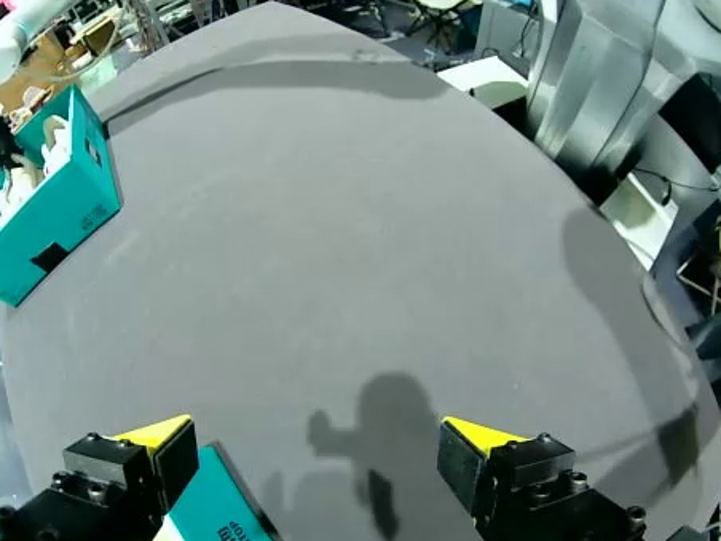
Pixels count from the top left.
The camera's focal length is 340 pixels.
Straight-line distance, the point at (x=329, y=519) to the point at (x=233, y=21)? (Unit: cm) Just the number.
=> 114.7
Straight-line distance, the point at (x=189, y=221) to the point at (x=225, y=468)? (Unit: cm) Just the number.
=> 32.5
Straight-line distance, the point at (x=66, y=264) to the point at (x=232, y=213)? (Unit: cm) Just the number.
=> 32.0
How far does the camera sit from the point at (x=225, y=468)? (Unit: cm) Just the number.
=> 28.7
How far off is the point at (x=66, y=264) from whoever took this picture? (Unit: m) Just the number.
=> 0.404
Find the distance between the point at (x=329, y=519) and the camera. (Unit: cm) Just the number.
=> 26.9
